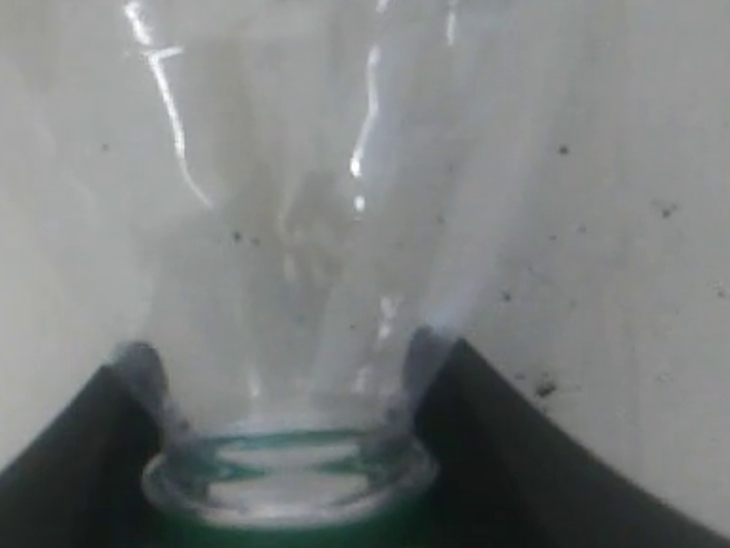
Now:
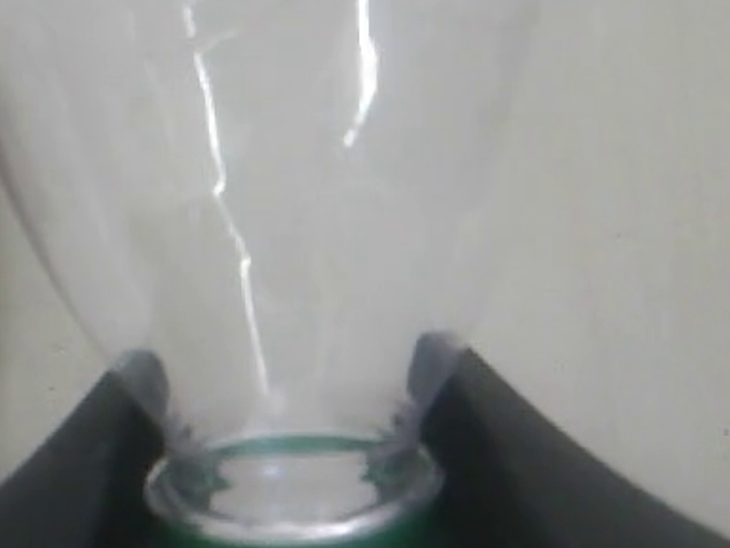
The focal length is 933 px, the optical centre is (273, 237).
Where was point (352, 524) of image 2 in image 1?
moved
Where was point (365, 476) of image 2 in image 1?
moved
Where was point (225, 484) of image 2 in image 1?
moved
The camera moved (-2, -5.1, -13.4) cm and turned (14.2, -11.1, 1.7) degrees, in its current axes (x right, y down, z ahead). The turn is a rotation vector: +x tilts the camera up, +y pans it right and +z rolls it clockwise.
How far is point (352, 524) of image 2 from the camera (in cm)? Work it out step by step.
In image 1: it moved, so can't triangulate
Depth ≈ 10.2 cm
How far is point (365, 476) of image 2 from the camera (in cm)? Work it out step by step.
In image 1: it moved, so can't triangulate
Depth ≈ 10.7 cm
